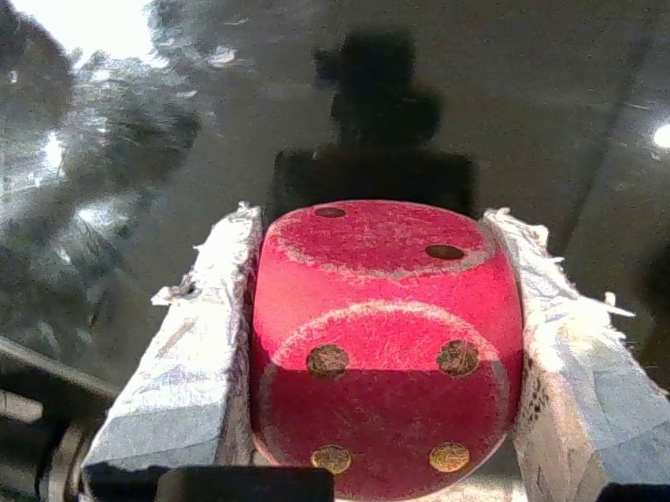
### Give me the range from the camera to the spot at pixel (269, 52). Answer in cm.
17.0 centimeters

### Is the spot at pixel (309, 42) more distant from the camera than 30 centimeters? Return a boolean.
false

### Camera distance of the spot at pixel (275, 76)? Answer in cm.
17.0 centimeters

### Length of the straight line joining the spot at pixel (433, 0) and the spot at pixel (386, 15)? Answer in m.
0.017 meters

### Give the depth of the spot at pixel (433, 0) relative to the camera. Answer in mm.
168 millimeters

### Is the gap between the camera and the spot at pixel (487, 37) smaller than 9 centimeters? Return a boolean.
false

